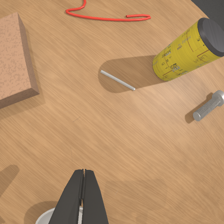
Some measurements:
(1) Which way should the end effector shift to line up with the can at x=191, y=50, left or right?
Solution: right
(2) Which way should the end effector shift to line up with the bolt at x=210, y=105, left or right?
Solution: right
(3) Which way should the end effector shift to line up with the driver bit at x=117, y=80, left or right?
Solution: right
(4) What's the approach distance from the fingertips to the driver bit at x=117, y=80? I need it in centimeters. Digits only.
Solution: 16.8
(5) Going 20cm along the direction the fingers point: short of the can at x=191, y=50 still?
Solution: No
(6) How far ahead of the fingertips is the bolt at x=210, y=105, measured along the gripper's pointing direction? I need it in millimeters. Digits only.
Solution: 154
